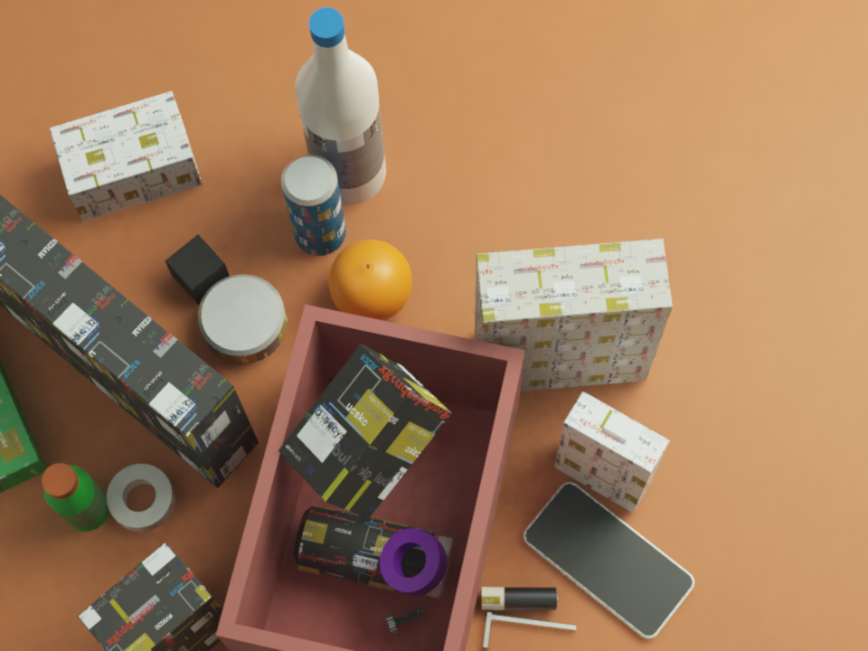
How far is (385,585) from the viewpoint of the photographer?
1482 mm

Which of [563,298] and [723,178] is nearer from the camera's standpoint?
[563,298]

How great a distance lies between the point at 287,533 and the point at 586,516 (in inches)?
11.18

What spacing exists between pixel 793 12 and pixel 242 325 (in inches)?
26.62

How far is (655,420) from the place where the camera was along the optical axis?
1.575 meters

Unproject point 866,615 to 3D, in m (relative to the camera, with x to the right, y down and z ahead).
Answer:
(0.404, 0.270, 1.508)

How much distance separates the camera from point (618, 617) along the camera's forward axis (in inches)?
59.24

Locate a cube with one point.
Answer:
(196, 268)

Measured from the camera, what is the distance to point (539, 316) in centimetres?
138.8

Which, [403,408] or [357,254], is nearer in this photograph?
[403,408]

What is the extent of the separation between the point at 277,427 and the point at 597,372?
0.330 m

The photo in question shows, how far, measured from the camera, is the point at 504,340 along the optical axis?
4.715ft

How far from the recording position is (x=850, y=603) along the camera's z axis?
1.512 metres

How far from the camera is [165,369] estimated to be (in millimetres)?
1403

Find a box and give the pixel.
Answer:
[576,310]

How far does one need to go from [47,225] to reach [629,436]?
0.648 metres

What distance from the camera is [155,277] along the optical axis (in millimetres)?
1633

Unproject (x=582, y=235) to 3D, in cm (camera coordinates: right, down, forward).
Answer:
(15.1, -9.1, 164.1)

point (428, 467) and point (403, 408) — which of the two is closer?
point (403, 408)
